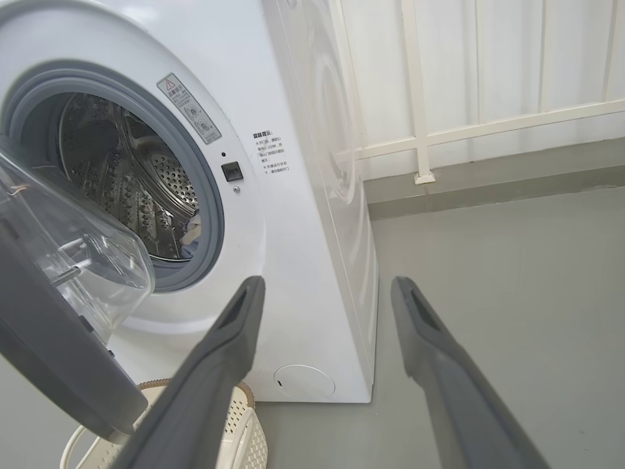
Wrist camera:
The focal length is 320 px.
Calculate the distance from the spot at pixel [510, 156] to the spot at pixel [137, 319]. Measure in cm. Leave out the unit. 121.8
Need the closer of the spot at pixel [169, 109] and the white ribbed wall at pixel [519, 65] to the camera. spot at pixel [169, 109]
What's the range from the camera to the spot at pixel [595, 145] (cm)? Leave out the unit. 101.8
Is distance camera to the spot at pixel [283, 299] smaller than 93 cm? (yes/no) yes
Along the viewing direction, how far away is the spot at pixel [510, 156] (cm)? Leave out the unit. 111.0
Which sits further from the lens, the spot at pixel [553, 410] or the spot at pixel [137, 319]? spot at pixel [137, 319]
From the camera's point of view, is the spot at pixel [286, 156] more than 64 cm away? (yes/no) no
